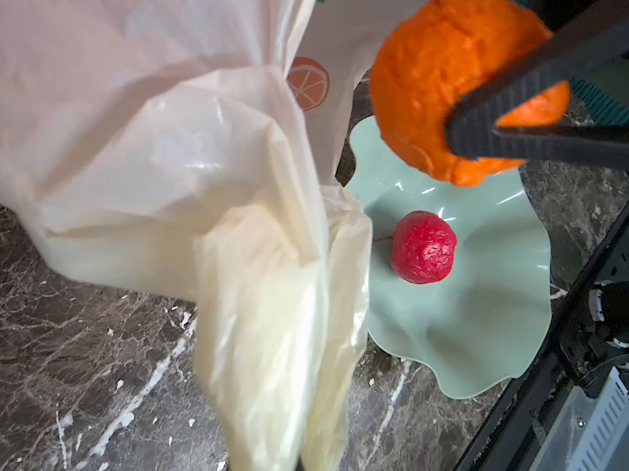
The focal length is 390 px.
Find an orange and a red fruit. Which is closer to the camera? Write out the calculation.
Orange: pixel (471, 31), depth: about 12.2 cm
Red fruit: pixel (424, 240), depth: about 31.2 cm
Depths: 12.2 < 31.2
Closer: orange
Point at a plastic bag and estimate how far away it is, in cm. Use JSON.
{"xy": [59, 17], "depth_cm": 9.0}
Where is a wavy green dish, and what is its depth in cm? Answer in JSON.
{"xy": [467, 325], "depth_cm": 34.7}
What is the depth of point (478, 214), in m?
0.383
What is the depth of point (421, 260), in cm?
31.2
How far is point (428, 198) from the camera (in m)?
0.389
